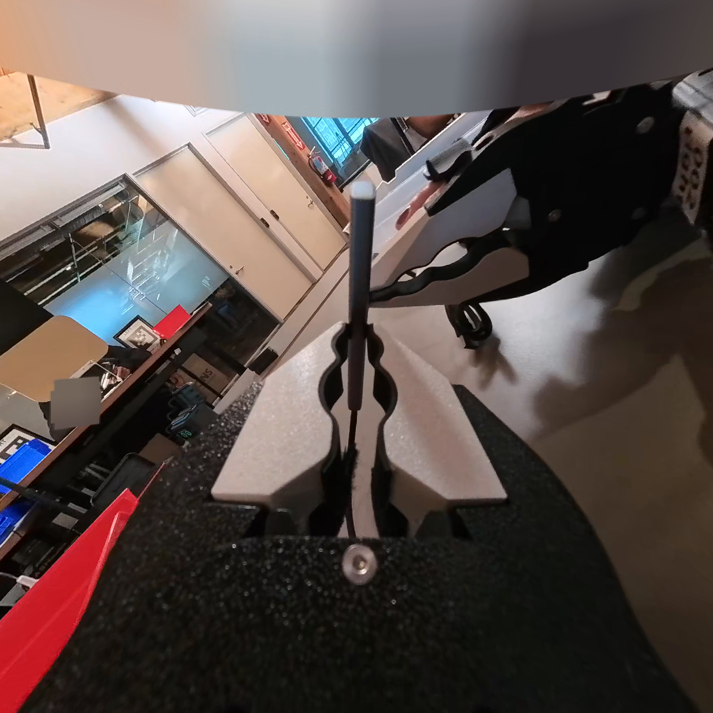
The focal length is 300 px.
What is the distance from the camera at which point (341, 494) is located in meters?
0.22

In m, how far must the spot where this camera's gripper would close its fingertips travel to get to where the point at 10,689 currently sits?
0.35

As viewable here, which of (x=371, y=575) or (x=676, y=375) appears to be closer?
(x=371, y=575)

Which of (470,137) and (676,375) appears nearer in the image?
(676,375)

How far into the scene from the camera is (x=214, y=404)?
377.0 centimetres

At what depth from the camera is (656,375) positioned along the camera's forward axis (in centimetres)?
14.5

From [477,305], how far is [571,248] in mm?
80

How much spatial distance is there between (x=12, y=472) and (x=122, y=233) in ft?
9.82

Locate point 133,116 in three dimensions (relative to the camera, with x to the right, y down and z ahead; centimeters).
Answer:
(-261.5, -282.0, 351.4)

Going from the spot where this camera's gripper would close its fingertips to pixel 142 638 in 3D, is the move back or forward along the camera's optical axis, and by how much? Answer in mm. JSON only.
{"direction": "back", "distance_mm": 110}

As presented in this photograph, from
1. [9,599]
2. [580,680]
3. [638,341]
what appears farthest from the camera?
[9,599]

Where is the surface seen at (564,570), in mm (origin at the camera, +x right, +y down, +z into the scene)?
(37, 38, 53)

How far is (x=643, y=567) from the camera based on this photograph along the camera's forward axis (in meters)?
0.11

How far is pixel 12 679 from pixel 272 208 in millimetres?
5082

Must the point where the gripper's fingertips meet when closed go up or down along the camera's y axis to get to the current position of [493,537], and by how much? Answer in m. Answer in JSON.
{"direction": "down", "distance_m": 0.050}

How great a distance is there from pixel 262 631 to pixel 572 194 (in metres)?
0.20

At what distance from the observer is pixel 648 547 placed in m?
0.11

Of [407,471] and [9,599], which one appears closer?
[407,471]

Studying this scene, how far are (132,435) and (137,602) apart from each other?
1.89 meters

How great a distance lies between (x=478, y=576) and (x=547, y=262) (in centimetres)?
17.2

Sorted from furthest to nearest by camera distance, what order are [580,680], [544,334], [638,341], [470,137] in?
[470,137] → [544,334] → [638,341] → [580,680]

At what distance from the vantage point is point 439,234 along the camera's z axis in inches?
6.24

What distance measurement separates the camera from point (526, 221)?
15.9 cm

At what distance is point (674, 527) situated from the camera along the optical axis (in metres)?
0.11

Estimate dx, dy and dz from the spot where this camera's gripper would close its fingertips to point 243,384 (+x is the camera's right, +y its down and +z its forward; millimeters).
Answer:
(-239, 75, 480)

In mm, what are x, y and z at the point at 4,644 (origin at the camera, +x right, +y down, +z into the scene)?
(-245, 201, 208)

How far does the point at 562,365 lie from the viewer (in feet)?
0.59
